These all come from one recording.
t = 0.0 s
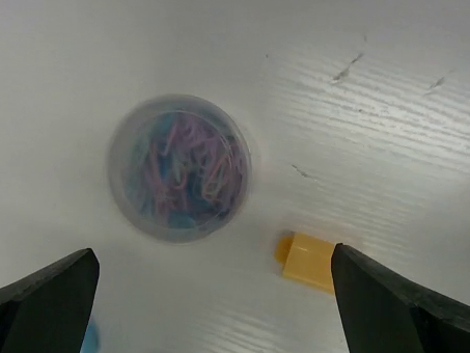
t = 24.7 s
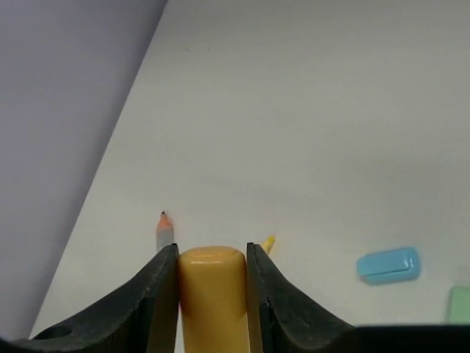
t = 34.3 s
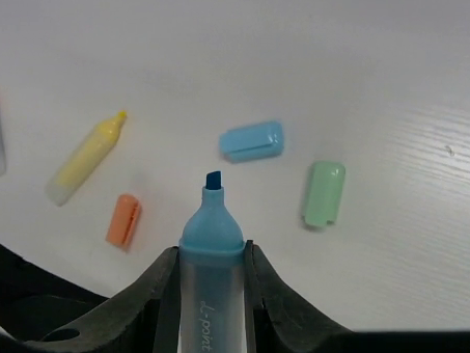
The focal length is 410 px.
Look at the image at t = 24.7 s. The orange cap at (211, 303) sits 13.4 cm from the camera.
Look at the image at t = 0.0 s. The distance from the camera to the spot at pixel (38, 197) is 22.1 cm.
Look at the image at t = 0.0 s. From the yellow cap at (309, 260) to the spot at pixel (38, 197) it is 14.9 cm.
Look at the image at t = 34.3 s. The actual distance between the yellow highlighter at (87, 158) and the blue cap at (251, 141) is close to 14.9 cm.
